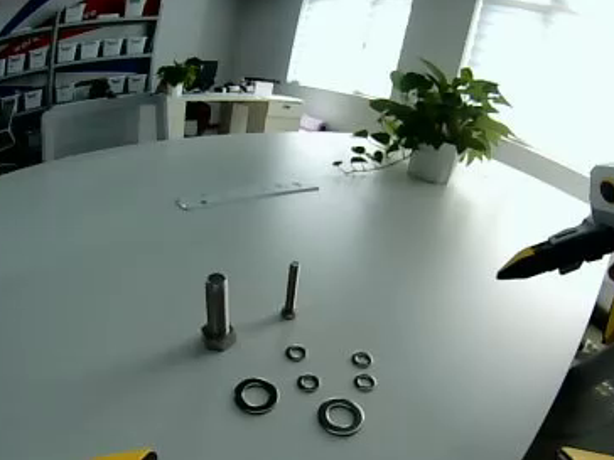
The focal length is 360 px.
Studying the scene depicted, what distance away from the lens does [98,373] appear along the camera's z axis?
9.98 inches

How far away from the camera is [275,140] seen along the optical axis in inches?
49.16

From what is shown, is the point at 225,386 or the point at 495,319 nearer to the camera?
the point at 225,386

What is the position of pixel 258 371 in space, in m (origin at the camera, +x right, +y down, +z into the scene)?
(-0.043, 0.119, 0.285)

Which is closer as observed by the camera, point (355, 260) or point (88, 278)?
point (88, 278)

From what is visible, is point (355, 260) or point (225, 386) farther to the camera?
point (355, 260)

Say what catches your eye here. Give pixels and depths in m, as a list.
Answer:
- washers (343,417): 0.249 m
- bolts (216,312): 0.286 m
- potted plant (436,118): 0.926 m

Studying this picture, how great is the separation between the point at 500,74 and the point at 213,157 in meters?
2.483

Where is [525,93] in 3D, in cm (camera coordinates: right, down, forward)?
(159.4, -114.0, 222.7)

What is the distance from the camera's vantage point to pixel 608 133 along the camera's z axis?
1.787 metres

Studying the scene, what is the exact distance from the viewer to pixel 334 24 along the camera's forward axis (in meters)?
3.637

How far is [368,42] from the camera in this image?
11.025 feet

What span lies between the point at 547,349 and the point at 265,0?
17.837ft

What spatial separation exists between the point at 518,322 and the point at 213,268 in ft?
1.314

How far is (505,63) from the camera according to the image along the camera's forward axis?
2.291 m

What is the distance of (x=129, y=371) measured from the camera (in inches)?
10.32

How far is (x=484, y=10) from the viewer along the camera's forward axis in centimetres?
229.3

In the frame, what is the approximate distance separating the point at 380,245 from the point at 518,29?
273.3 centimetres
